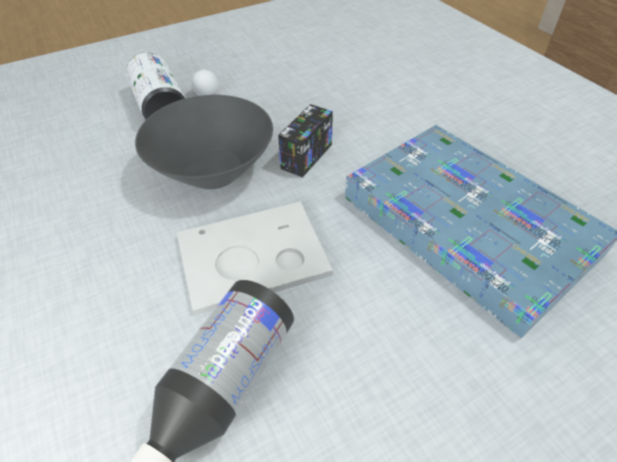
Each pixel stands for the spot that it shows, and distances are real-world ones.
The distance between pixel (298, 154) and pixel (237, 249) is 0.15 m.
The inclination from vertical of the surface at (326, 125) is 1°.
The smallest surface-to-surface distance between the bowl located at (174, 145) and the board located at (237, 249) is 0.05 m.
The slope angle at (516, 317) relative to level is 90°.
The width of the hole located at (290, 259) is 0.03 m.
